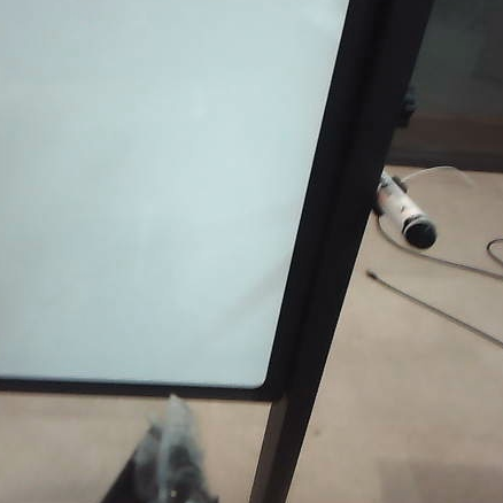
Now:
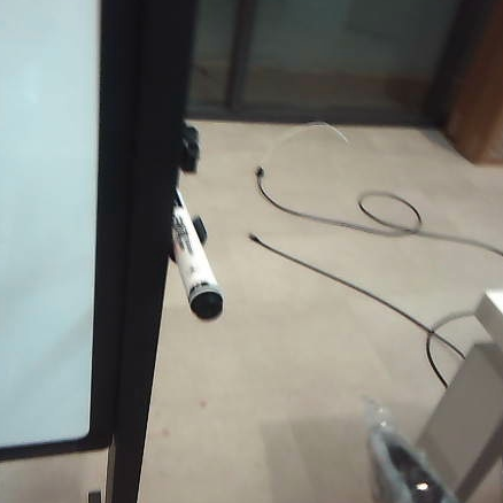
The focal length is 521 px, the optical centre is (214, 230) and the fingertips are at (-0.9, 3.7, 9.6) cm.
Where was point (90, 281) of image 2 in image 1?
[292, 227]
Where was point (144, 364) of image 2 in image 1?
[328, 313]
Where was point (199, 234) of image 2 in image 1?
[400, 187]
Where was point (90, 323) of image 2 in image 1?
[284, 267]
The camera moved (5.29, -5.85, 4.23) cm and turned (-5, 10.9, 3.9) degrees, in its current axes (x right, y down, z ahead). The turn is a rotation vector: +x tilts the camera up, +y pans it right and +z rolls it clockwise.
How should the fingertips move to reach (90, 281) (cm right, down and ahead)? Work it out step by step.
Same point in image 1: (292, 227)
Lens distortion: small
With the camera's turn undone = (292, 227) rotated by (5, -10.9, -3.9) degrees = (191, 180)
Disparity in x = 191 - 90 = 101 px
Pixels from centre = 191 - 214 = -23 px
Depth = (focal length * move right - pixels from centre * move ahead) / disparity = (521 * 5.29 - (-23) * 4.23) / 101 = (2756.09 - (-97.29)) / 101 = 2853.38 / 101 = 28.3 cm
Right of the camera = (x - centre x) * depth / focal length = (90 - 214) * 28.3 / 521 = -6.7 cm
Down from the camera = (y - centre y) * depth / focal length = (281 - 230) * 28.3 / 521 = 2.8 cm
From the fingertips = (right, down, depth) - fingertips = (-6.7, 2.8, 28.3) - (-0.9, 3.7, 9.6) = (-5.8, -0.9, 18.7) cm
Between the fingers? no
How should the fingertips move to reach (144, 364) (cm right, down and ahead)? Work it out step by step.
Same point in image 1: (328, 313)
Lens distortion: small
With the camera's turn undone = (328, 313) rotated by (5, -10.9, -3.9) degrees = (230, 261)
Disparity in y = 261 - 364 = -103 px
Pixels from centre = 261 - 230 = 31 px
Depth = (focal length * move down - pixels from centre * move ahead) / disparity = (521 * (-5.85) - 31 * 4.23) / (-103) = (-3047.85 - 131.13) / (-103) = -3178.98 / (-103) = 30.9 cm
Right of the camera = (x - centre x) * depth / focal length = (144 - 214) * 30.9 / 521 = -4.2 cm
Down from the camera = (y - centre y) * depth / focal length = (364 - 230) * 30.9 / 521 = 7.9 cm
From the fingertips = (right, down, depth) - fingertips = (-4.2, 7.9, 30.9) - (-0.9, 3.7, 9.6) = (-3.3, 4.2, 21.3) cm
Between the fingers? no
